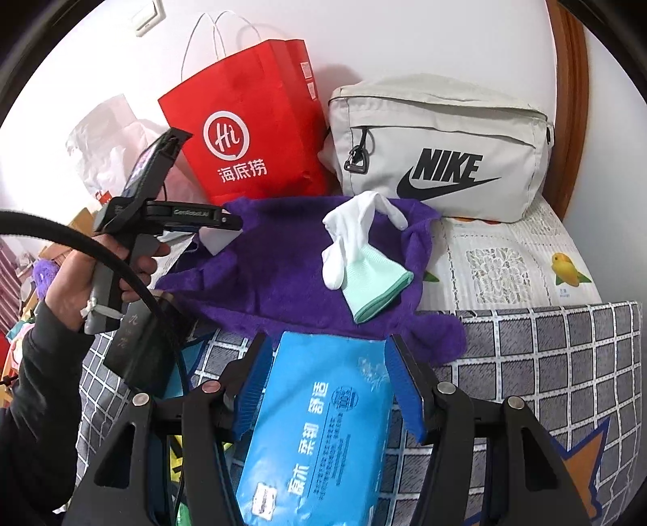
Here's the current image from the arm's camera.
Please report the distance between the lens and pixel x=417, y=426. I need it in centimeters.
6.7 centimetres.

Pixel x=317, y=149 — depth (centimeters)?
35.0 centimetres.

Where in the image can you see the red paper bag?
x=251, y=134

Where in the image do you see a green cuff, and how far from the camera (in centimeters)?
x=375, y=285, 23.3 centimetres

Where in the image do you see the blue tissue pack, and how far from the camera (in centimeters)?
x=324, y=425, 13.4 centimetres

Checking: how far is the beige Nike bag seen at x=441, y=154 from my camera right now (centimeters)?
26.1 centimetres.

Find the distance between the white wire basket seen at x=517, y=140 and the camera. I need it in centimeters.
I can't spot any white wire basket.

